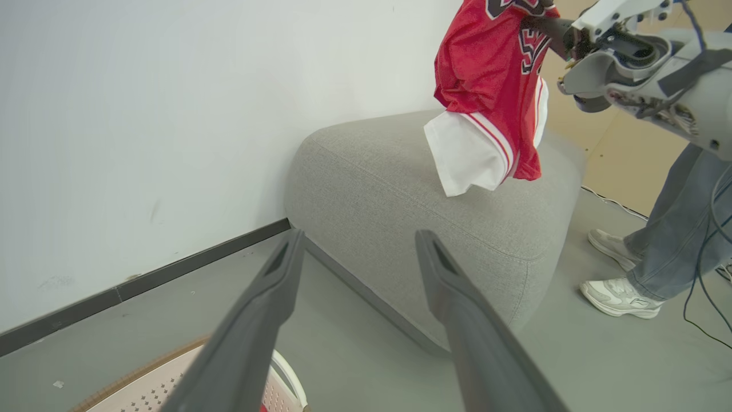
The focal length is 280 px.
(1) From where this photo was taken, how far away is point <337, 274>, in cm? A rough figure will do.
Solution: approx. 73 centimetres
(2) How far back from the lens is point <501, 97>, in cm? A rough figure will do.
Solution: approx. 35 centimetres
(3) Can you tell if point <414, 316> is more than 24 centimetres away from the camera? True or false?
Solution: true
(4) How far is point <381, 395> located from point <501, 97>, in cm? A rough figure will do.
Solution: approx. 53 centimetres
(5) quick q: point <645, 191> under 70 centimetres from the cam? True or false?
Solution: false
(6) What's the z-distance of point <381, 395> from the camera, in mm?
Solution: approx. 513 millimetres
